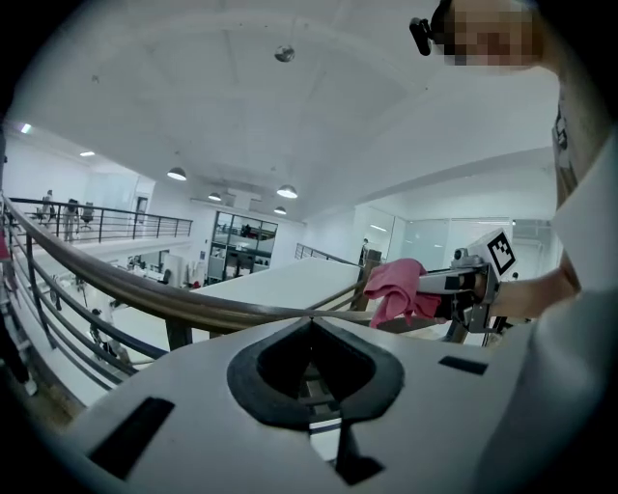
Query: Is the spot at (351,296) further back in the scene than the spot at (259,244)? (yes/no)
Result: no
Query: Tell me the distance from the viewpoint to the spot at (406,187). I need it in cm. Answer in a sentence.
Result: It's roughly 180 cm from the lens.
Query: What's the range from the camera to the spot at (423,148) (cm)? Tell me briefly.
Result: Looks like 138 cm.
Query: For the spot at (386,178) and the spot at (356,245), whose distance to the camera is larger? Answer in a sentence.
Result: The spot at (356,245) sits farther back.
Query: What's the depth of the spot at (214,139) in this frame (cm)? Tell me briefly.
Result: Somewhere near 353 cm.
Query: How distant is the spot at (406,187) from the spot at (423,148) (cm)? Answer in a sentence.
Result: I'd say 59 cm.
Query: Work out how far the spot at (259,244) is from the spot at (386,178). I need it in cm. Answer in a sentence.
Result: I get 837 cm.
